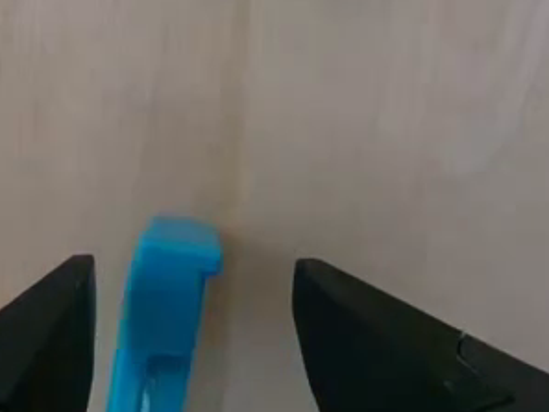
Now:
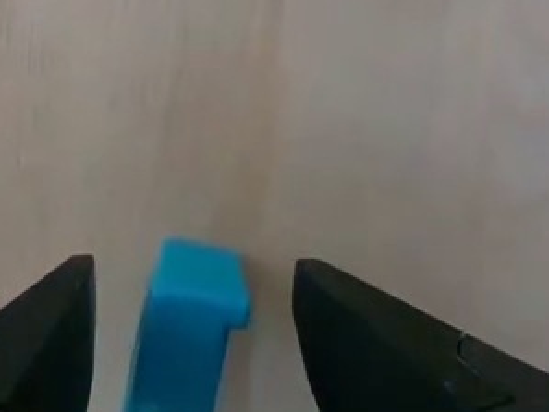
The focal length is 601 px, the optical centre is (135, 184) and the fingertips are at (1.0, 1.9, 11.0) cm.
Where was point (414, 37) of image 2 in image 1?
[363, 39]
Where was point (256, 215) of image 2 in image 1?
[229, 193]
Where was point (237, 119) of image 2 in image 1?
[212, 112]
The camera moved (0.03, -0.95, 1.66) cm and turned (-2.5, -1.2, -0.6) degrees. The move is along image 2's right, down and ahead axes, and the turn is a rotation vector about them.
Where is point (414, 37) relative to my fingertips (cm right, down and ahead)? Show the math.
Same point in image 1: (363, 39)
Lens distortion: small
Corrected for the turn = (363, 39) rotated by (2.5, 1.2, 0.6) degrees = (382, 12)
Parallax in x = 382 - 414 = -32 px
Pixels from centre = 382 - 135 = 247 px
Depth = (focal length × move right - pixels from centre × move ahead) / parallax = (601 × 0.03 - 247 × 1.66) / (-32) = (18.03 - 410.02) / (-32) = -391.99 / (-32) = 12.2 cm
Right of the camera = (x - centre x) × depth / focal length = (414 - 135) × 12.2 / 601 = 5.7 cm
Down from the camera = (y - centre y) × depth / focal length = (37 - 184) × 12.2 / 601 = -3.0 cm
Offset = (right, down, depth) - fingertips = (5.7, -3.0, 12.2) - (1.0, 1.9, 11.0) = (4.7, -4.9, 1.2) cm
Between the fingers? no
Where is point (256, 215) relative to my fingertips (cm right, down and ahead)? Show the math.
Same point in image 1: (229, 193)
Lens distortion: small
Corrected for the turn = (229, 193) rotated by (2.5, 1.2, 0.6) degrees = (242, 168)
Parallax in y = 168 - 215 = -47 px
Pixels from centre = 168 - 184 = -16 px
Depth = (focal length × move down - pixels from centre × move ahead) / parallax = (601 × (-0.95) - (-16) × 1.66) / (-47) = (-570.95 - (-26.56)) / (-47) = -544.39 / (-47) = 11.6 cm
Right of the camera = (x - centre x) × depth / focal length = (256 - 135) × 11.6 / 601 = 2.3 cm
Down from the camera = (y - centre y) × depth / focal length = (215 - 184) × 11.6 / 601 = 0.6 cm
Offset = (right, down, depth) - fingertips = (2.3, 0.6, 11.6) - (1.0, 1.9, 11.0) = (1.3, -1.3, 0.6) cm
Between the fingers? maybe
